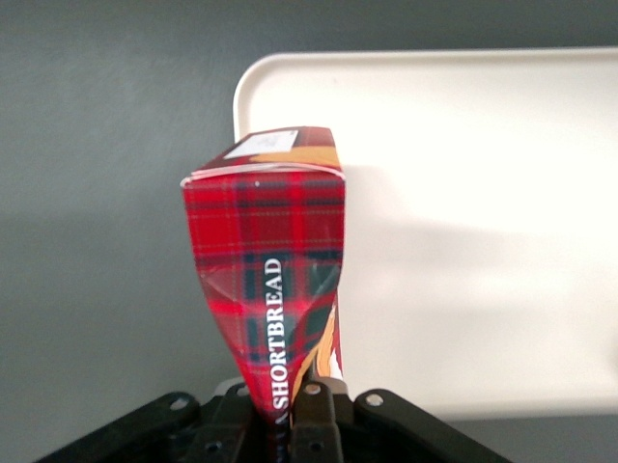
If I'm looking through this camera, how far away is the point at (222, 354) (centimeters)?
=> 30
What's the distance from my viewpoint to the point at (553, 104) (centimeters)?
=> 27
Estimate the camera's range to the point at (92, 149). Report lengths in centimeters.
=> 27
